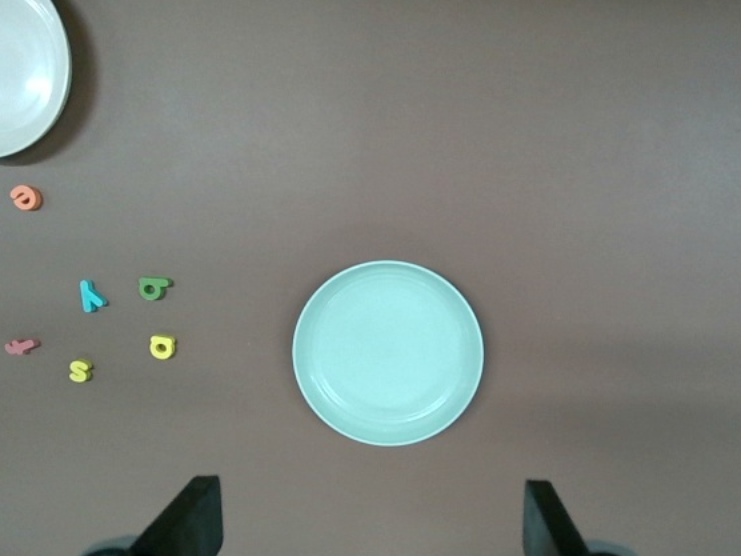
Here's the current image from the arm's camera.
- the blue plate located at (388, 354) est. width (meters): 0.197
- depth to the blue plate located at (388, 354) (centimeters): 55.5
